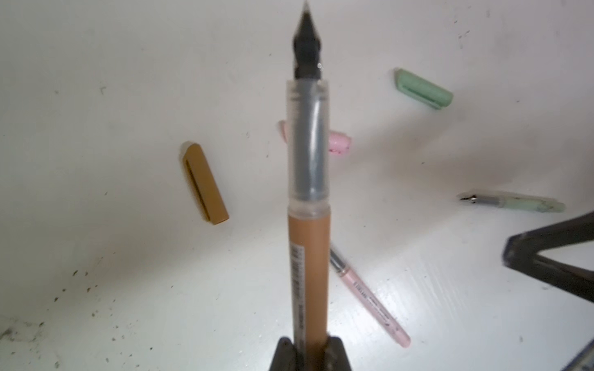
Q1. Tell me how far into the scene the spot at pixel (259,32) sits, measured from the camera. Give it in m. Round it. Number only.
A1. 0.24

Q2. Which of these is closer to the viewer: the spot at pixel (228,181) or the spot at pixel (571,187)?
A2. spot at pixel (228,181)

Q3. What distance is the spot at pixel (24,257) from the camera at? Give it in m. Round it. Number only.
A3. 0.19

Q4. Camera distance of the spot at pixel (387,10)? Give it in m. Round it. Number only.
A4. 0.27

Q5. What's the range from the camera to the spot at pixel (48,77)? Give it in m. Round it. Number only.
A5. 0.21

